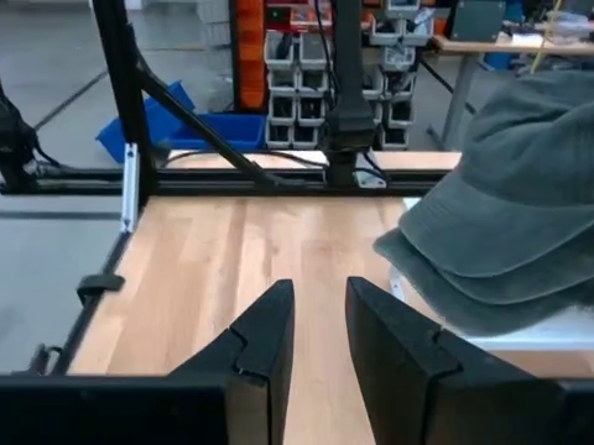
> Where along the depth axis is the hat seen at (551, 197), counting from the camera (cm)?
31 cm
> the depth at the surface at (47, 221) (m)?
1.98 m
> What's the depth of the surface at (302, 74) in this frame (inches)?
87 in
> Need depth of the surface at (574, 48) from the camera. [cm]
212 cm
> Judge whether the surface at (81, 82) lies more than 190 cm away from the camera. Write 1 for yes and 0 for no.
1
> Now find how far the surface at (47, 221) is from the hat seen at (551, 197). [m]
2.23 m
